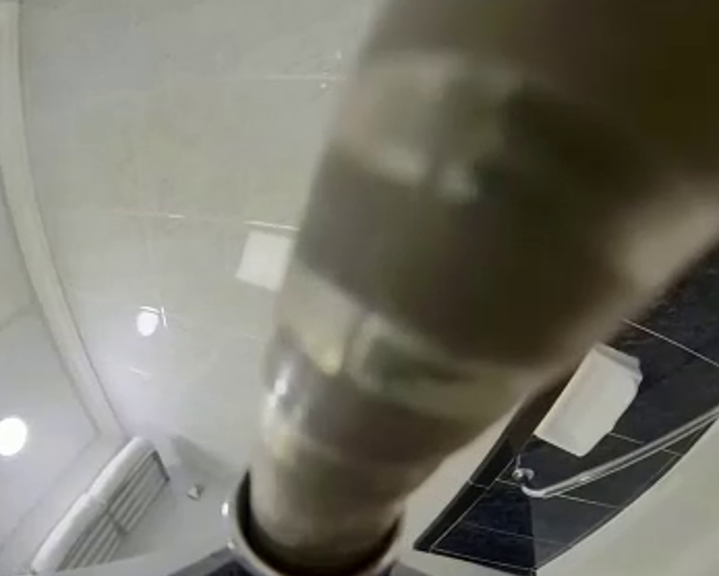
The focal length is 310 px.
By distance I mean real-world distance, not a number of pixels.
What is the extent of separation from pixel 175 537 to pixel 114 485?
0.908ft

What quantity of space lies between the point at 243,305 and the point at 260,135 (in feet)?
1.017

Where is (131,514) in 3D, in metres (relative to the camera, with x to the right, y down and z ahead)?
(-0.721, 0.683, 0.651)

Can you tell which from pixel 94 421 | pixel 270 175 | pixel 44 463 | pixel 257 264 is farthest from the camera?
pixel 94 421

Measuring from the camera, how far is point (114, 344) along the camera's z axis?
73.1 cm

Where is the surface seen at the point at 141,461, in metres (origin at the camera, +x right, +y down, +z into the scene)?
(-0.676, 0.507, 0.723)

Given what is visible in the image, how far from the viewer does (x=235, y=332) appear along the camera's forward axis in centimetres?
62.9

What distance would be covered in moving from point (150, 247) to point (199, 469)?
82.3 centimetres

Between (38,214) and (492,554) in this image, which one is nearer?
(38,214)

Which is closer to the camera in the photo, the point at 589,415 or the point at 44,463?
the point at 589,415

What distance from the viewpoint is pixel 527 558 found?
0.758 m

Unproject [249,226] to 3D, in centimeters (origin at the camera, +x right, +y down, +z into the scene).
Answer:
(-18.6, -11.2, 53.5)

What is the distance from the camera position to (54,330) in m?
0.701

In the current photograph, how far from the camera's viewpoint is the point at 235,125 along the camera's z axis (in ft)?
1.558

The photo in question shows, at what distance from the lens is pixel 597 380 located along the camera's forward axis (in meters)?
0.488

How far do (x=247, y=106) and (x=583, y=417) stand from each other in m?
0.792

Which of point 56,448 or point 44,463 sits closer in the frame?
point 44,463

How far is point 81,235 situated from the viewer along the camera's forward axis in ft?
1.990

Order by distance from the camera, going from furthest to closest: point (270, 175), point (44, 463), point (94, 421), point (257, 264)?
point (94, 421)
point (44, 463)
point (257, 264)
point (270, 175)

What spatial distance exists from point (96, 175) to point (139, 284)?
263 millimetres

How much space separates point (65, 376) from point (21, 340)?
0.711ft

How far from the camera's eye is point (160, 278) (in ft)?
2.010

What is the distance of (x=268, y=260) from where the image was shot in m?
0.554
